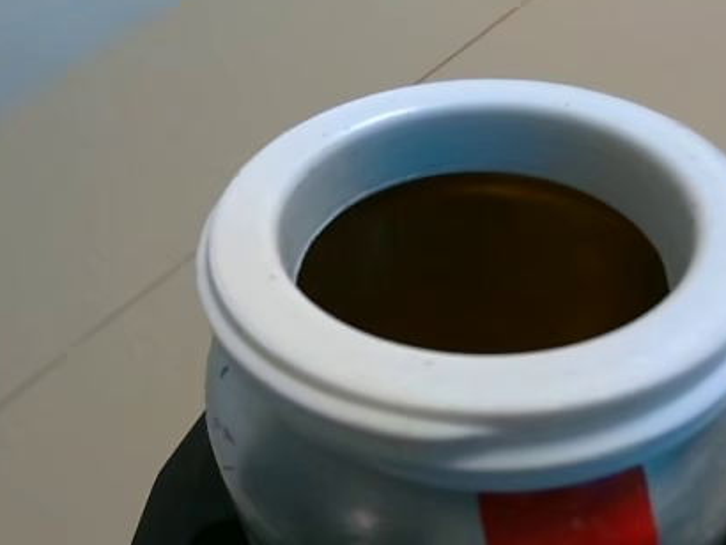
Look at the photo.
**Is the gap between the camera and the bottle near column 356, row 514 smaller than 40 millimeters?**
No

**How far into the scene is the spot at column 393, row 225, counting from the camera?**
Looks like 91 millimeters.

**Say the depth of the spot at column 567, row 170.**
The spot at column 567, row 170 sits about 85 millimeters away.

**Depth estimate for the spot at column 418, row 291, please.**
94 millimeters, roughly.

